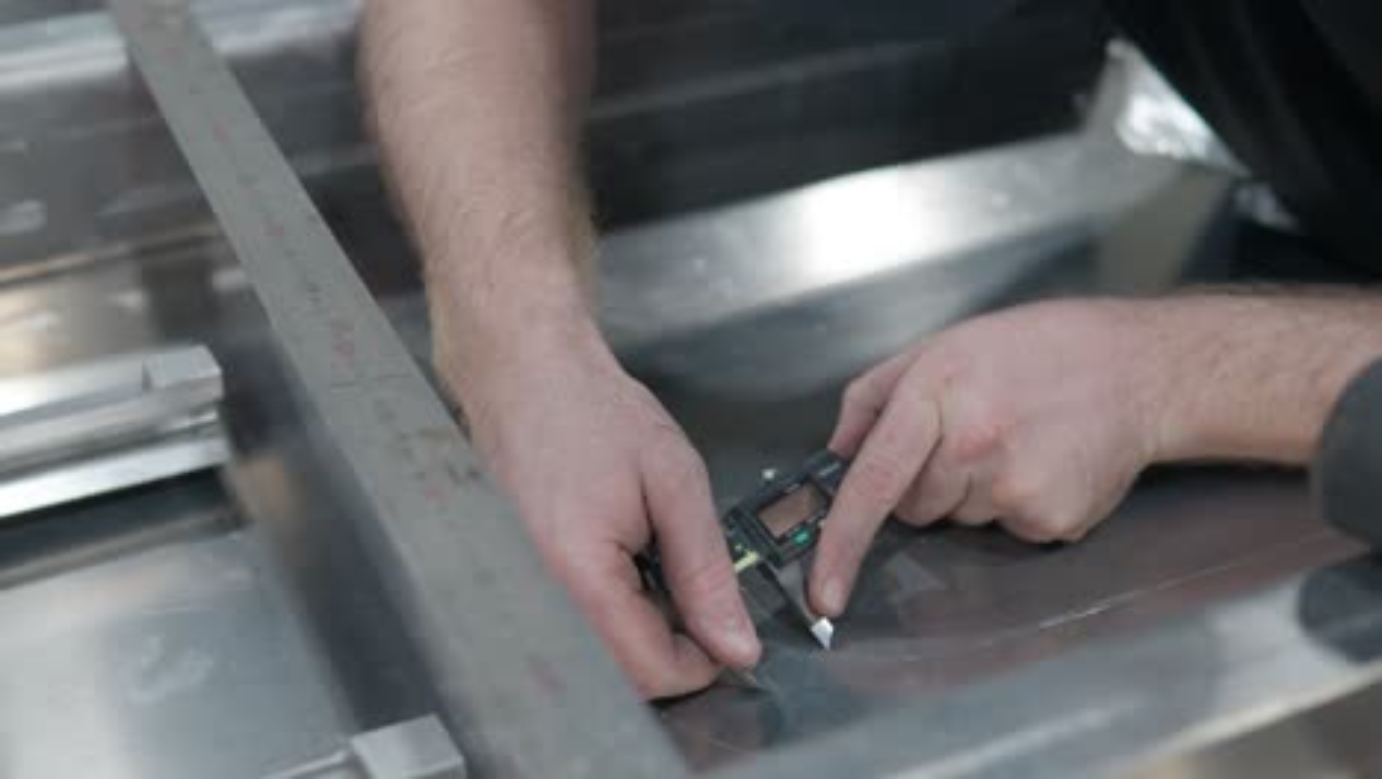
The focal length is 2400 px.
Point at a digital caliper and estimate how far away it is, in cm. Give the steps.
Location: (778, 535)
Opposite edges: (665, 588), (837, 455)
Size in pixels = √((837 − 665)² + (588 − 455)²) = 217 px
Real size ≈ 8.2 cm
Distance from the camera = focal length × real size ÷ size in pixels = 2400 × 8.2 ÷ 217 = 90.7 cm
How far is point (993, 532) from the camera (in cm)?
96.6
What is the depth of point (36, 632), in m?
0.877
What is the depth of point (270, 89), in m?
1.064
